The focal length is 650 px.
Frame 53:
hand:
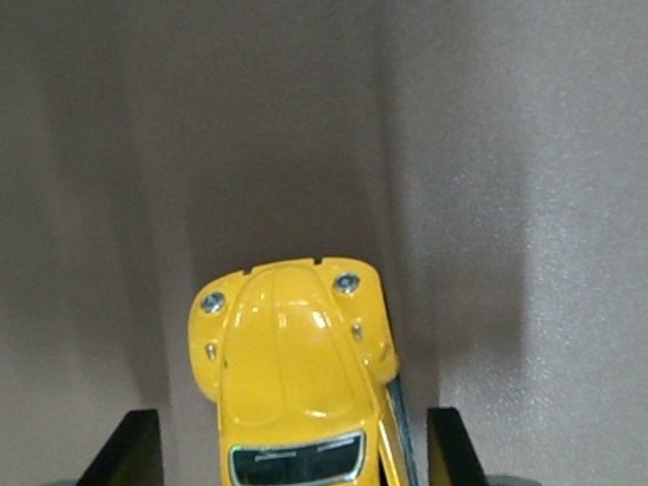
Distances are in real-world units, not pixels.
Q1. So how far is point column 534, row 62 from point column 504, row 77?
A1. Around 0.3 inches

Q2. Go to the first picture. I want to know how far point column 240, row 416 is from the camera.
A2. Around 5.2 inches

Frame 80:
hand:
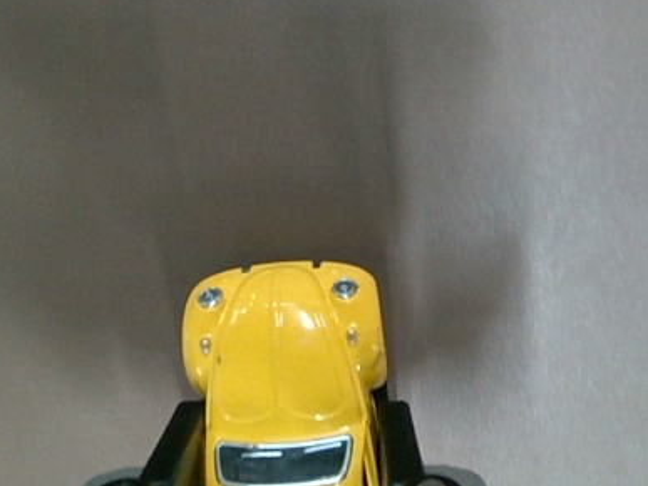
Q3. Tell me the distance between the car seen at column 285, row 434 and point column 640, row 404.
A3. Around 3.6 inches

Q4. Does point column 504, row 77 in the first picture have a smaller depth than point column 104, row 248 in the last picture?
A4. Yes

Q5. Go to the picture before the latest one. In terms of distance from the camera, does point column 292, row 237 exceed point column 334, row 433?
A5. Yes

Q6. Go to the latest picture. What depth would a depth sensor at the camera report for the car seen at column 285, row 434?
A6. Around 5.2 inches

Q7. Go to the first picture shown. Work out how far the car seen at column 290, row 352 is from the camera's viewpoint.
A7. Around 5.2 inches

